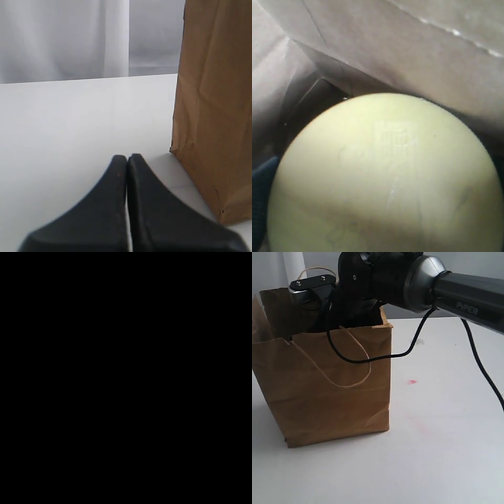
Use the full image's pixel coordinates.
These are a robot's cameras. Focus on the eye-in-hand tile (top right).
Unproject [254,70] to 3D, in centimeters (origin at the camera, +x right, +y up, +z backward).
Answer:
(-6.6, 2.9, -14.1)

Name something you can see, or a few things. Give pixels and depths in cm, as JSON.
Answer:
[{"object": "yellow-lidded jar", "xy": [387, 174], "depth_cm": 8.2}]

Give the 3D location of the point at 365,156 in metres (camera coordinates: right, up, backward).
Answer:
(-0.004, -0.010, -0.084)

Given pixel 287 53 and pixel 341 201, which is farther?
pixel 287 53

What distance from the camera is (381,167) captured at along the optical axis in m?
0.083

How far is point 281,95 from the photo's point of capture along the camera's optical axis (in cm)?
17.7

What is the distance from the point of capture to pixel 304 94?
0.199 metres

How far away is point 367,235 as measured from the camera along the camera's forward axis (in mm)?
76

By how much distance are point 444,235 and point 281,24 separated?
12.0cm

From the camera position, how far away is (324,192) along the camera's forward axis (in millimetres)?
81

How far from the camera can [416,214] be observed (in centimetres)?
7.7

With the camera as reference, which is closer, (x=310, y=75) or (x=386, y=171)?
(x=386, y=171)

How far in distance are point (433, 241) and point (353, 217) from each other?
0.92 inches

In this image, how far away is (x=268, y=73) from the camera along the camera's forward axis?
0.151m

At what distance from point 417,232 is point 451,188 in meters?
0.016

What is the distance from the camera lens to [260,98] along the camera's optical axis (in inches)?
6.29

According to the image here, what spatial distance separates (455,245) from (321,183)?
43 millimetres

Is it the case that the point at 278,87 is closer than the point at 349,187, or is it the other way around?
the point at 349,187
